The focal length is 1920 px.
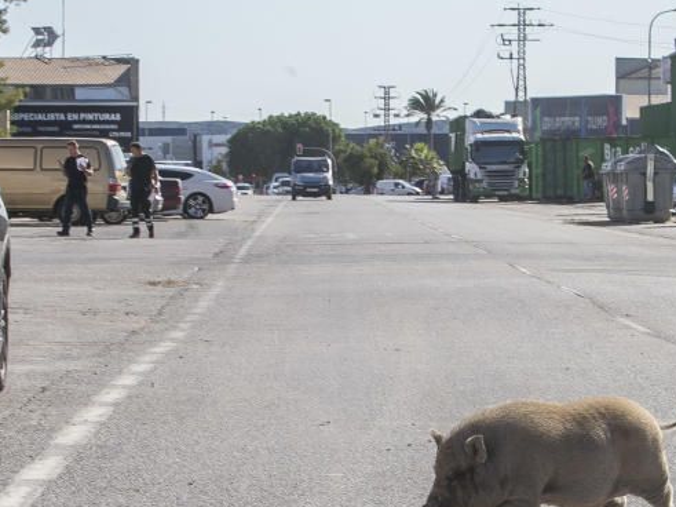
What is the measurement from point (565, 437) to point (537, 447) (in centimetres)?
13

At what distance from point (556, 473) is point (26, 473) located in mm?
3086

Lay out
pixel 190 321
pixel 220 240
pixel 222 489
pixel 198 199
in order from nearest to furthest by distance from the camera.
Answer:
1. pixel 222 489
2. pixel 190 321
3. pixel 220 240
4. pixel 198 199

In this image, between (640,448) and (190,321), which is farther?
(190,321)

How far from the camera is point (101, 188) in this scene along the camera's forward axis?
4259 centimetres

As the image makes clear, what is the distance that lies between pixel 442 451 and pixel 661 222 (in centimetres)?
4237

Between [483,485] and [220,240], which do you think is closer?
[483,485]

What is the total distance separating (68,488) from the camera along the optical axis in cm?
814

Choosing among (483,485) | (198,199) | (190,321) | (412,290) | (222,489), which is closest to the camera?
(483,485)

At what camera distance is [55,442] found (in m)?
9.58

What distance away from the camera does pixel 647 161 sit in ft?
156

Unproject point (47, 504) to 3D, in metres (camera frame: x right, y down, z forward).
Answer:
(-1.17, 1.01, 7.72)

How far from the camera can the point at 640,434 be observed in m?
6.54

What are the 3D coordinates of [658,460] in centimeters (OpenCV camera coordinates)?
(111, 71, 661)

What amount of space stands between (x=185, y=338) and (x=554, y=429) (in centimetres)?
991

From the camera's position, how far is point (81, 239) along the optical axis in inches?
1453

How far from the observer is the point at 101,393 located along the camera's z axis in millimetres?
11914

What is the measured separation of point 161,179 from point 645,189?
12436mm

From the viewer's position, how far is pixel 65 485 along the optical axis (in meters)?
8.21

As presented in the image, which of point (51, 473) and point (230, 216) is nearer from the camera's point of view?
point (51, 473)

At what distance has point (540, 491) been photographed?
20.7ft

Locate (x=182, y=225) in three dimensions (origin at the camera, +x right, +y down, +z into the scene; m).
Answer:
(-3.72, -0.67, 45.90)

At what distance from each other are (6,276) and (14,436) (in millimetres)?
2691
